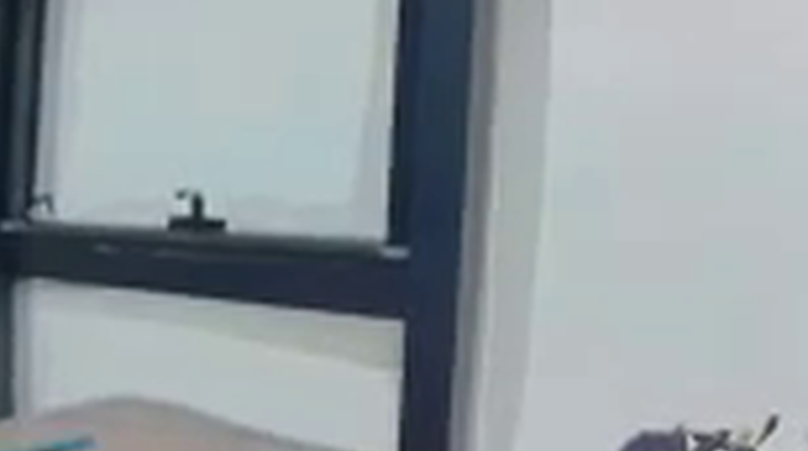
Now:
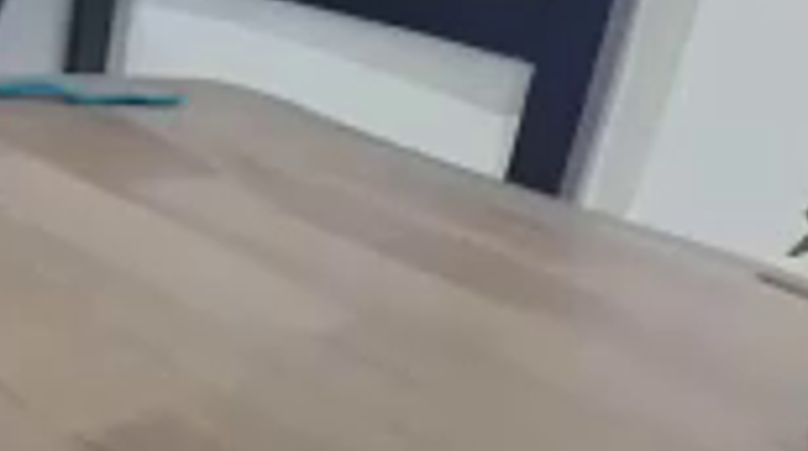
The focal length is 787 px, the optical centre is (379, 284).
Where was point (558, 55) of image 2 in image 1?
[423, 311]
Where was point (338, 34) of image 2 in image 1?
[223, 316]
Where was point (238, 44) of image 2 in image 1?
[133, 339]
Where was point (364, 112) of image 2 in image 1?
[263, 385]
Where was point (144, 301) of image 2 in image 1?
out of view
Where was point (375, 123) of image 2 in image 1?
[274, 393]
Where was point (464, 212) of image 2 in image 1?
out of view
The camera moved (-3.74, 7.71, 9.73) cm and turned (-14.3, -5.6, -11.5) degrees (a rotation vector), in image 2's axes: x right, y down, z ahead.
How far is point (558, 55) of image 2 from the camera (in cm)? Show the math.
In image 1: (423, 311)
Lens distortion: too large to triangulate
Depth by eye ≈ 93.0 cm
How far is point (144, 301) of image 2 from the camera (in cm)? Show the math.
In image 1: out of view, so can't triangulate
Depth by eye ≈ 31.0 cm
